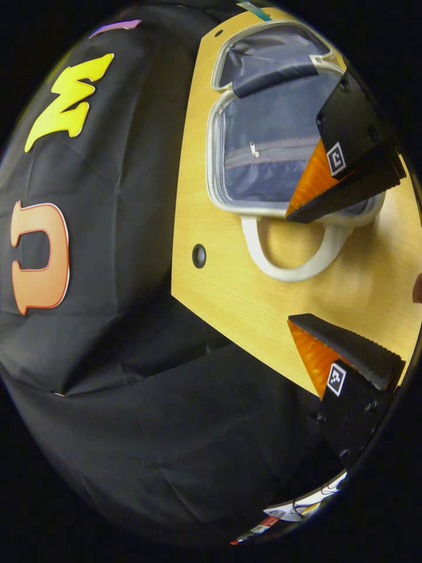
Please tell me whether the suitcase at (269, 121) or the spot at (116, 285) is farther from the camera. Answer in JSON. {"result": "spot at (116, 285)"}
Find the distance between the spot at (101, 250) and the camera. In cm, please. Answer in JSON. {"result_cm": 33.5}
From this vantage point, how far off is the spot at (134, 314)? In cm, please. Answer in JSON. {"result_cm": 42.2}
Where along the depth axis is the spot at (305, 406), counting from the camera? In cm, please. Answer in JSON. {"result_cm": 39.8}
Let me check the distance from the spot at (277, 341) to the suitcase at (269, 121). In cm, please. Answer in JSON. {"result_cm": 27.5}
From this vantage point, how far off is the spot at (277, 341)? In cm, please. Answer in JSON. {"result_cm": 21.5}
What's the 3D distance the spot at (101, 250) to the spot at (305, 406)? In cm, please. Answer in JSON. {"result_cm": 74.9}
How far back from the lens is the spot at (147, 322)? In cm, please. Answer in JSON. {"result_cm": 44.9}
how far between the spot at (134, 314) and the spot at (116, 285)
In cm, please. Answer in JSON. {"result_cm": 9.0}
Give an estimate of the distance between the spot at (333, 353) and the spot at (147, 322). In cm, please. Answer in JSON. {"result_cm": 46.2}
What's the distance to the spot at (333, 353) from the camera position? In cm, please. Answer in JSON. {"result_cm": 7.2}
